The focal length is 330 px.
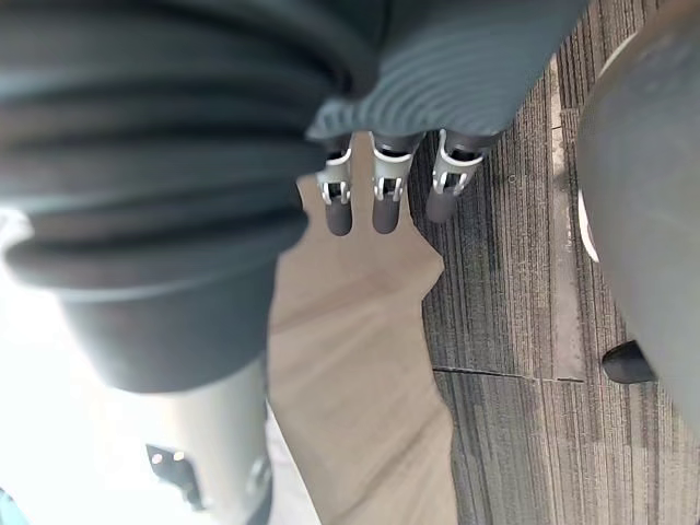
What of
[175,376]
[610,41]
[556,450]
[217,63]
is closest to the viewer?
[217,63]

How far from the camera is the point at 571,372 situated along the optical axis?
0.640m

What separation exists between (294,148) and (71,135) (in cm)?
3.3

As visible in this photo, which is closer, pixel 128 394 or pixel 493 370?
pixel 128 394

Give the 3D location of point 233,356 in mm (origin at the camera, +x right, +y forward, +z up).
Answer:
(-23, 71, -17)

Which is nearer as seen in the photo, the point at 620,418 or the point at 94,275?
the point at 94,275

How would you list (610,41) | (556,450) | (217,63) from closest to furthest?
(217,63) → (610,41) → (556,450)

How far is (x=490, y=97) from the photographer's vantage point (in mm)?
78

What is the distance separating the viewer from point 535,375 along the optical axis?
673mm

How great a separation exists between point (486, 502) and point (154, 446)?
1035 mm

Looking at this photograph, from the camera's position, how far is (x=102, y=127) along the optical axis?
0.148 ft

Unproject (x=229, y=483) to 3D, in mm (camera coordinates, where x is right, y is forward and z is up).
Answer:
(-28, 84, -53)

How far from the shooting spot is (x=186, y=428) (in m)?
0.073

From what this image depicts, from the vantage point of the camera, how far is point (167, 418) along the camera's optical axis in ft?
0.234

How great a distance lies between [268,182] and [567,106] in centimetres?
63.4

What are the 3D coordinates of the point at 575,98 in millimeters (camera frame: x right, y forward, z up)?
(363, 508, 273)

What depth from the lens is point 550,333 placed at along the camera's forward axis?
63.3 cm

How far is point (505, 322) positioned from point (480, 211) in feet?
0.755

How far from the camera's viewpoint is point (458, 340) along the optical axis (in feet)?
2.361

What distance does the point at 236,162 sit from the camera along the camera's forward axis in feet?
0.178

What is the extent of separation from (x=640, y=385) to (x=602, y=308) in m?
0.161

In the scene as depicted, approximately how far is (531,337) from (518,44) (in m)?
0.698

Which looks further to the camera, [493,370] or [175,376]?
[493,370]
